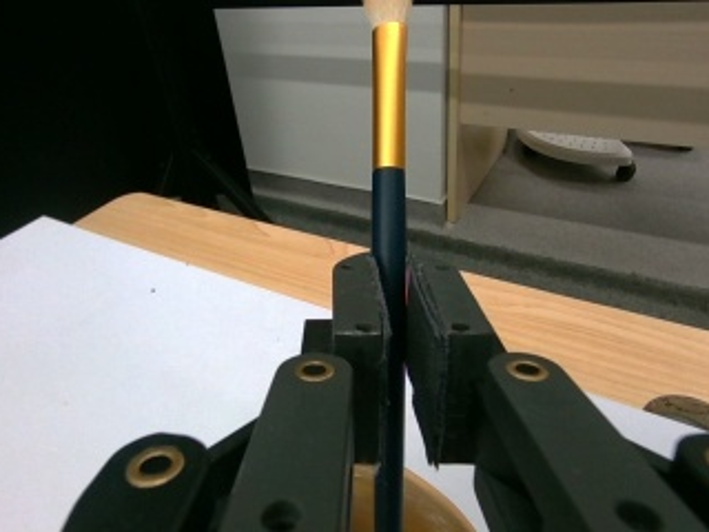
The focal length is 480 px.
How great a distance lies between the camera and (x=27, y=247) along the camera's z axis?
0.421 metres

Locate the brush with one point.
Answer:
[386,114]

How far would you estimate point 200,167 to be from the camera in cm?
147.9

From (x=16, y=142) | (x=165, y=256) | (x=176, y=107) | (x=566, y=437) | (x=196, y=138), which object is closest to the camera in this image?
(x=566, y=437)

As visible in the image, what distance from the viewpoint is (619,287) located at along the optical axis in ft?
3.976

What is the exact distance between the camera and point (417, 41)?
3.937 ft

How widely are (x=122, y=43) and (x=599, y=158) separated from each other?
1.422m

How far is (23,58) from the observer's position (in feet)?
3.434

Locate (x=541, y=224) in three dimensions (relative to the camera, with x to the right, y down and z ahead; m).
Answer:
(0.564, -0.123, 1.452)

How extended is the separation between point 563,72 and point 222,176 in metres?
0.990

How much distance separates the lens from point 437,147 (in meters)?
1.333

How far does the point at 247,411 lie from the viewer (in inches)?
10.24

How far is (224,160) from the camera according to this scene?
5.431 feet

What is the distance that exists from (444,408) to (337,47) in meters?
1.391

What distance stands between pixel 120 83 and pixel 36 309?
43.82 inches

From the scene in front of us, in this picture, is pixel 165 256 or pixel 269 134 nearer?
pixel 165 256

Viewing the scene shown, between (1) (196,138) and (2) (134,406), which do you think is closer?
(2) (134,406)

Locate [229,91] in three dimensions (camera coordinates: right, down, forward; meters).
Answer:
(-0.416, -0.579, 1.593)
